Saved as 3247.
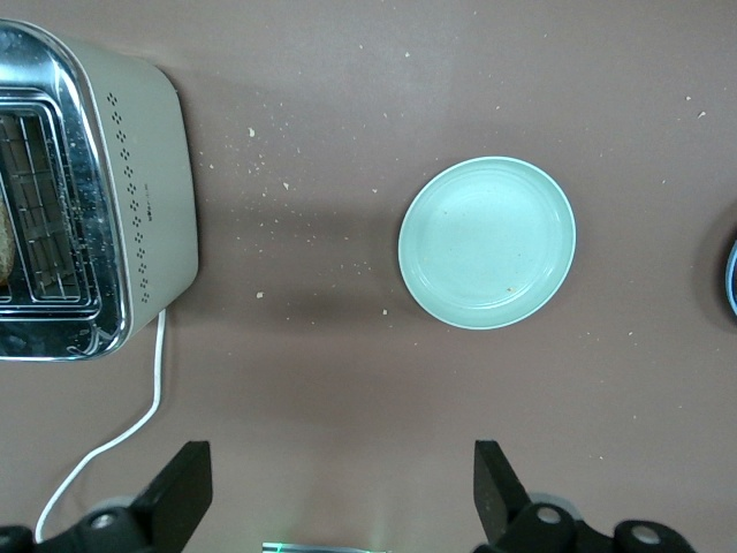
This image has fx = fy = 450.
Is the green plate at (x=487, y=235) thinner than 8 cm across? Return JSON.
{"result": false}

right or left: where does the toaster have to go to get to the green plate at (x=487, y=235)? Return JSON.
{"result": "right"}

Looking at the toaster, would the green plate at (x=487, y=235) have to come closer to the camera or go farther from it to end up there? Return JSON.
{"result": "closer"}

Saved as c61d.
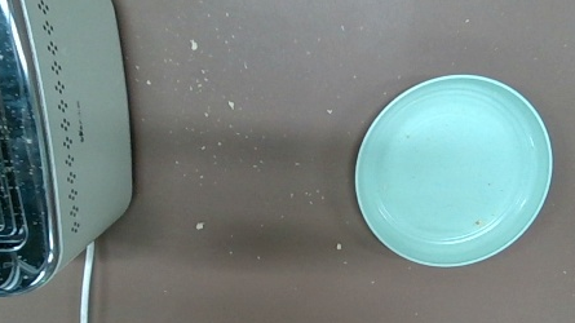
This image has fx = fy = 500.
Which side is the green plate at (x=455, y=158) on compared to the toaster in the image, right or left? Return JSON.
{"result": "right"}

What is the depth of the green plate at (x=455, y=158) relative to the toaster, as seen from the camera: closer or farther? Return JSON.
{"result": "farther"}

